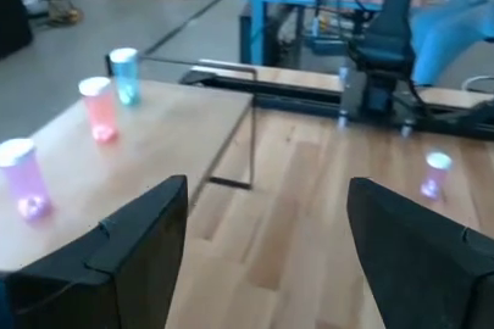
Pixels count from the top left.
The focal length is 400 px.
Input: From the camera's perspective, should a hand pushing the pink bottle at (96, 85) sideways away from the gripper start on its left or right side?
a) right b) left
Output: a
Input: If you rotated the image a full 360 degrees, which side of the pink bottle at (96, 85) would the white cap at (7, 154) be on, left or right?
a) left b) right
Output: a
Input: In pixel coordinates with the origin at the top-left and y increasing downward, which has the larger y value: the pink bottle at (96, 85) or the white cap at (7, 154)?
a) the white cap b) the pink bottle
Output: a
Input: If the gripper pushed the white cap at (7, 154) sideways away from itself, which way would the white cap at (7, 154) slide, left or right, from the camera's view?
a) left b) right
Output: a
